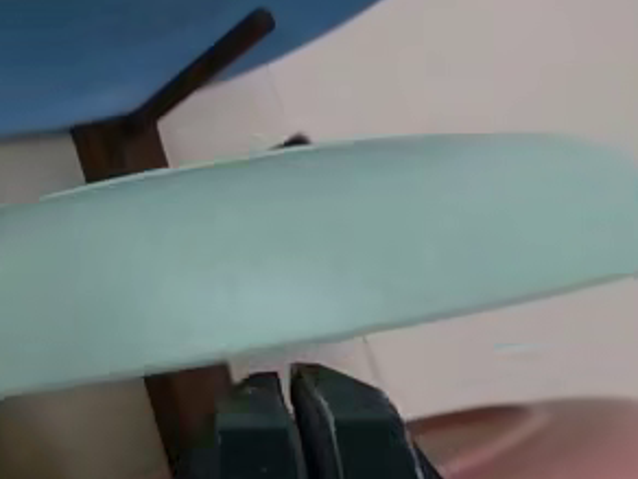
For this photo, is the spot at (x=149, y=399) or the spot at (x=60, y=344) closer to the camera?
(A) the spot at (x=149, y=399) (B) the spot at (x=60, y=344)
(B)

Depth to the spot at (x=46, y=285), please.
(A) 3.9 inches (B) 6.3 inches
(A)

I'd like to know the distance between the spot at (x=108, y=123) and the spot at (x=60, y=344).
(A) 4.1 inches (B) 7.0 inches (C) 2.4 inches
(B)

Identify the one closer to the camera: the spot at (x=256, y=340) or the spot at (x=49, y=14).
(A) the spot at (x=49, y=14) (B) the spot at (x=256, y=340)
(B)

Length of the straight line joining the spot at (x=49, y=14) and the spot at (x=46, y=285)?
(A) 2.7 inches (B) 5.5 inches (C) 1.3 inches
(B)

which one is more distant the spot at (x=108, y=123) or the spot at (x=438, y=477)
(A) the spot at (x=438, y=477) (B) the spot at (x=108, y=123)
(B)

